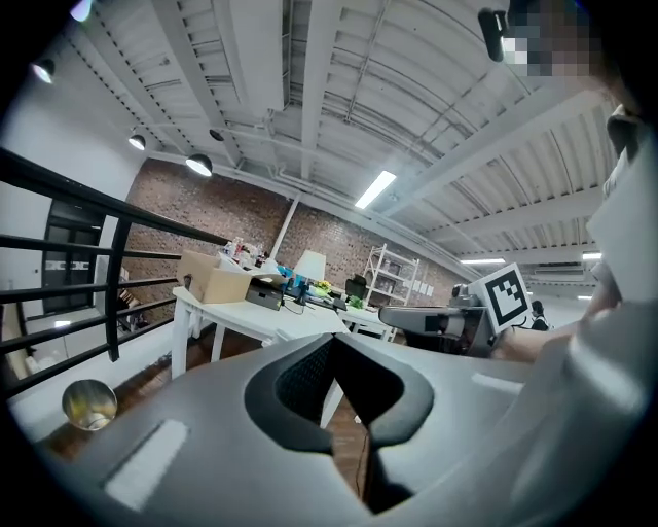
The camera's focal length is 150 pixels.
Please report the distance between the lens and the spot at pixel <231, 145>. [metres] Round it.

approximately 2.7 meters

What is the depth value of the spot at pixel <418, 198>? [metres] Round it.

approximately 2.3 meters

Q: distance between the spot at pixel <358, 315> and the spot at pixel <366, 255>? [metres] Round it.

approximately 2.7 meters

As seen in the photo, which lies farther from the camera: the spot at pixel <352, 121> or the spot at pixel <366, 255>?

the spot at pixel <366, 255>

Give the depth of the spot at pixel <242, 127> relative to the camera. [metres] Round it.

approximately 2.2 meters

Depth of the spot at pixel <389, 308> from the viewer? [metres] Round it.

approximately 0.2 meters

